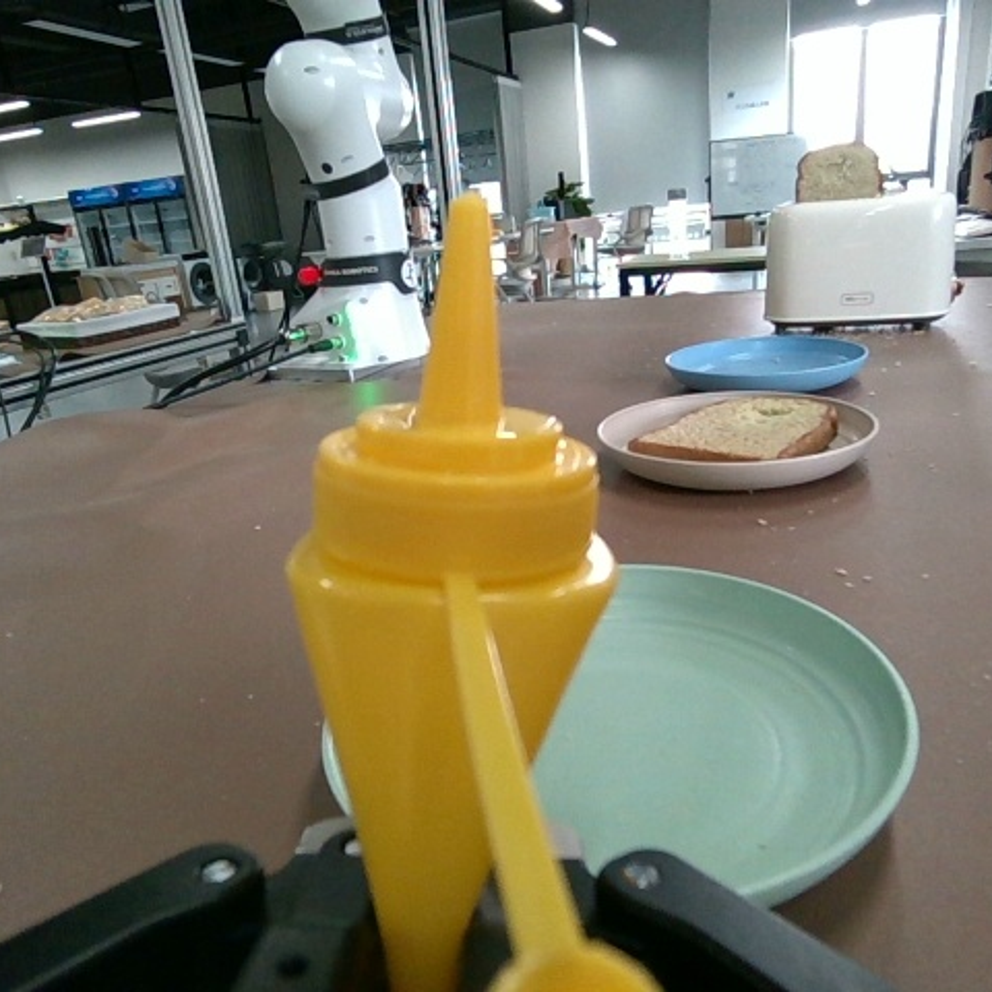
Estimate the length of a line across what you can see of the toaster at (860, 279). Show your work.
Actual span ≈ 15.4 cm
Endpoints: (859, 200), (861, 324)
Span in the image = √((861 - 859)² + (324 - 200)²) = 124 px
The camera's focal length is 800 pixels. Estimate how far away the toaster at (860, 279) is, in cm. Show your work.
Distance from the camera = focal length × actual span / span in the image = 800 × 15.4 / 124 = 99.4 cm
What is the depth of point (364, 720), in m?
0.095
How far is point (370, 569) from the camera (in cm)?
9.1
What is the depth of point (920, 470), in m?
0.535
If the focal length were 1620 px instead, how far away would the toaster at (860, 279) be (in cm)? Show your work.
Distance from the camera = focal length × actual span / span in the image = 1620 × 15.4 / 124 = 201.2 cm
